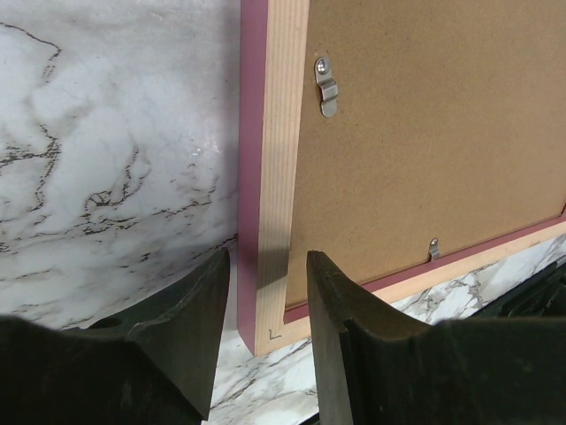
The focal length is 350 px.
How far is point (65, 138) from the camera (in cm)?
10.8
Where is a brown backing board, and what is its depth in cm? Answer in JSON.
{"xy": [443, 143], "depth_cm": 19.0}
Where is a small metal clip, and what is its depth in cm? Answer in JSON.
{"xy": [323, 71], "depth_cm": 13.6}
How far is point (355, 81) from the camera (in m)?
0.14
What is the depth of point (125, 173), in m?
0.12
